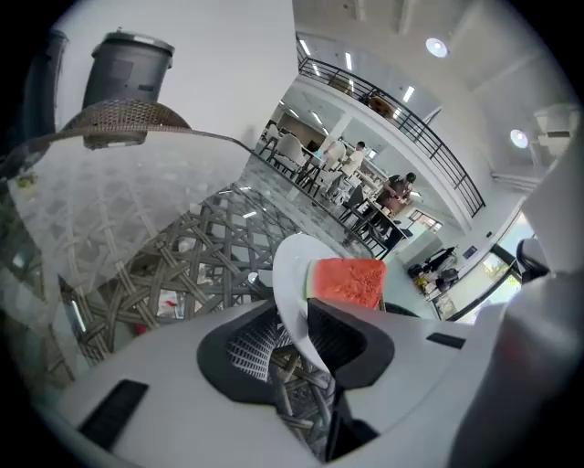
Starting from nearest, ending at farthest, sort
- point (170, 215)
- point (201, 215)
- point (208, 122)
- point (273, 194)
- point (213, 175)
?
point (170, 215) < point (201, 215) < point (213, 175) < point (273, 194) < point (208, 122)

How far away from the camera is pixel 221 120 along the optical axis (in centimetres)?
156.4

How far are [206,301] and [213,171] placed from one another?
22.7cm

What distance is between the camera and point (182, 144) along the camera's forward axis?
216 mm

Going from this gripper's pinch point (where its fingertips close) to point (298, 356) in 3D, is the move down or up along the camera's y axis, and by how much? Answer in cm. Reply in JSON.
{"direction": "down", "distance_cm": 5.1}

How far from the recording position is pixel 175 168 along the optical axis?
0.539ft

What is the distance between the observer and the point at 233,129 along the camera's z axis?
1.877 metres

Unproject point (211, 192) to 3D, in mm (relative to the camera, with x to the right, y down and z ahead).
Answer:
(-121, -59, 182)

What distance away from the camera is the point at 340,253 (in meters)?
0.269

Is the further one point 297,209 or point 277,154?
point 277,154

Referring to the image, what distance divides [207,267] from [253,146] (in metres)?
3.223

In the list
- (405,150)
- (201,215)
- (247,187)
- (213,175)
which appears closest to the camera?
(201,215)

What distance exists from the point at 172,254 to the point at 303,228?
0.209 m

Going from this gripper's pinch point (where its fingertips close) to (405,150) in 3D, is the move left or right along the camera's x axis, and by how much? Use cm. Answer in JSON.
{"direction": "right", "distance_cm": 293.5}

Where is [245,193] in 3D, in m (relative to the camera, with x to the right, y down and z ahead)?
(-0.086, -0.070, 0.234)

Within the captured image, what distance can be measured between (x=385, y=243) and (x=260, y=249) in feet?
6.750

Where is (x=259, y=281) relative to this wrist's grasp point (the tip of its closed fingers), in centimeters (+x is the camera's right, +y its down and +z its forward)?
(-4.2, -0.3, 2.2)

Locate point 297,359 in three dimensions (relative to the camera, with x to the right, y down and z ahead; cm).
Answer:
(0.3, 10.5, 9.0)

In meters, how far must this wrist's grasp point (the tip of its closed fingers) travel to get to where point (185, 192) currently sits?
0.188

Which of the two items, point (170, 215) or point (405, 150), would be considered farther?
point (405, 150)

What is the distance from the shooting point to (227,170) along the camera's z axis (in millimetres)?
254

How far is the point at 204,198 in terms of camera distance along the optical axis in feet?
0.545

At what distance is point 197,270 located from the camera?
103 mm

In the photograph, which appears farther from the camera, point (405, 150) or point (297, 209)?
point (405, 150)

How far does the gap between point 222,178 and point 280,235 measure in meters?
0.150

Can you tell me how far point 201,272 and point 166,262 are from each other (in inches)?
1.22

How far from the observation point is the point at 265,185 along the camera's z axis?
0.304 meters
